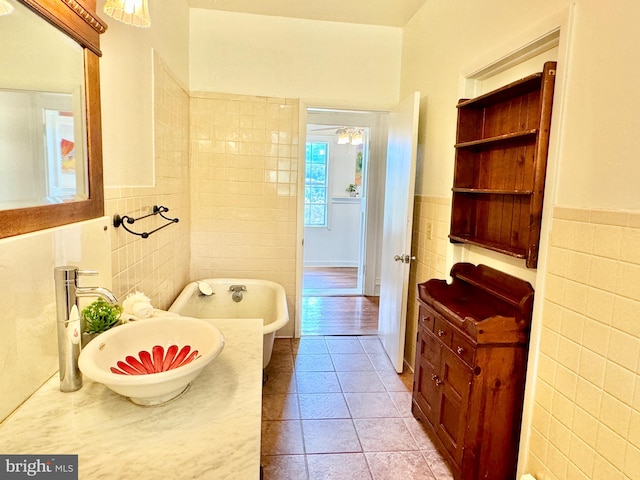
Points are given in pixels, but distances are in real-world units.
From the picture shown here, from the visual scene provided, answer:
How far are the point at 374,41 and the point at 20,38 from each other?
297cm

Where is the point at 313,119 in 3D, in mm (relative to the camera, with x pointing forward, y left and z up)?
(5285, 89, 1642)

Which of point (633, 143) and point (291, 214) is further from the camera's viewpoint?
point (291, 214)

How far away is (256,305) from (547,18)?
2787 mm

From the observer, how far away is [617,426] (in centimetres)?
129

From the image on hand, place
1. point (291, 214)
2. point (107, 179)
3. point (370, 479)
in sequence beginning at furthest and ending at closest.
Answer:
1. point (291, 214)
2. point (370, 479)
3. point (107, 179)

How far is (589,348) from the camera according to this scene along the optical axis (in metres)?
1.42

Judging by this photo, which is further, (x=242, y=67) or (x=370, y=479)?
(x=242, y=67)

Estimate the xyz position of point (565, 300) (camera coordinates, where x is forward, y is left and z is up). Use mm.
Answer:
(1536, -972, -240)

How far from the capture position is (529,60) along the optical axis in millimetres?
1888

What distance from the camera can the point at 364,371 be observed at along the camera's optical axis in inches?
121

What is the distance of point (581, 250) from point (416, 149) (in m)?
1.54

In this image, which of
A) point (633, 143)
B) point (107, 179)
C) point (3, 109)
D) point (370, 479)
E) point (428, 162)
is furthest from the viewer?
point (428, 162)

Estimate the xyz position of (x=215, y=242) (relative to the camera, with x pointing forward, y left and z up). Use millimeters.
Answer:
(3537, 953, -23)

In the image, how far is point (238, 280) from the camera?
11.3ft

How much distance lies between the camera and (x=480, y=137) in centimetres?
228

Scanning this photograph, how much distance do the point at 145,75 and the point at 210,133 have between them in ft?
4.18

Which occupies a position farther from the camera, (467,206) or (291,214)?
(291,214)

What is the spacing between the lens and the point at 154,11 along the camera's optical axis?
2256mm

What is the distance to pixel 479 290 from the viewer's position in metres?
2.28

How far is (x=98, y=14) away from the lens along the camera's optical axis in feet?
4.97

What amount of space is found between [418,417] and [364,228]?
2906mm

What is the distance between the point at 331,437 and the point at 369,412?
366 millimetres
